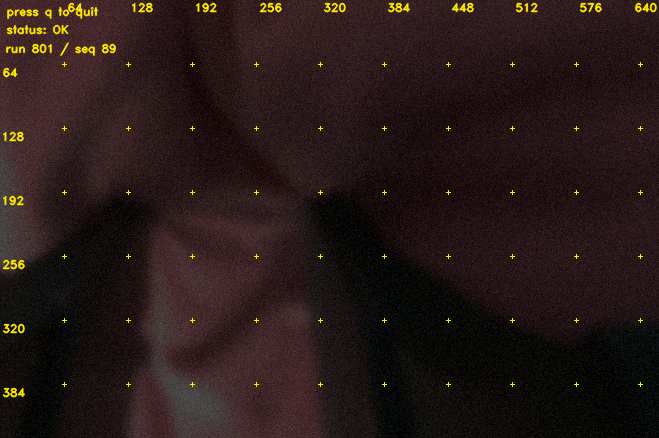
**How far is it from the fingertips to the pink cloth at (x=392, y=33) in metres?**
0.060 m

